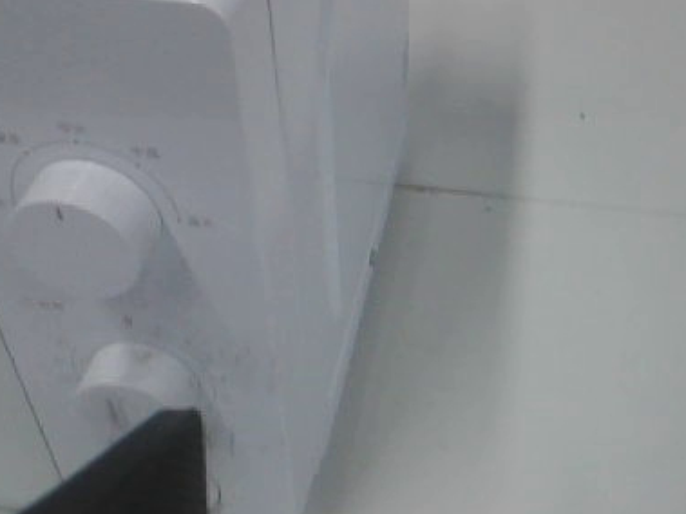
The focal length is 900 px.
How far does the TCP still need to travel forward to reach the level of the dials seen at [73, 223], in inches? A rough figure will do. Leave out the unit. 5
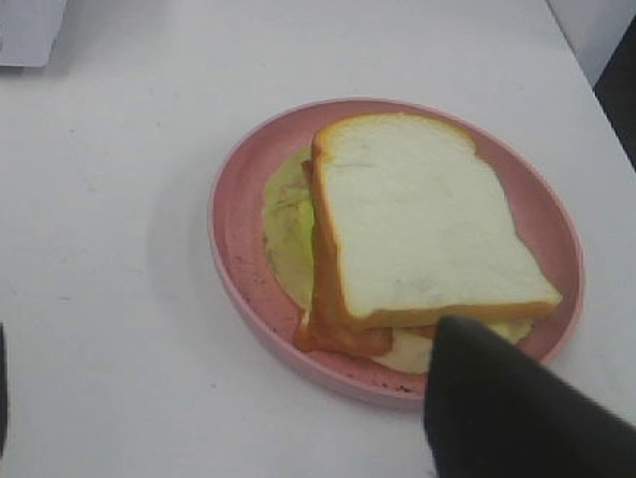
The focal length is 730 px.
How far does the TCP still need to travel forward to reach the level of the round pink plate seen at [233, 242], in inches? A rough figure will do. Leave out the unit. 11
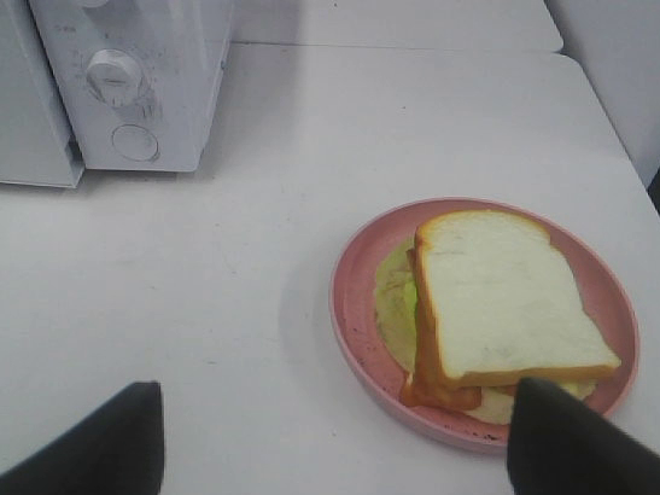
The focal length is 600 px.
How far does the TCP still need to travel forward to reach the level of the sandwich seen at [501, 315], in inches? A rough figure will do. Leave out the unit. 9
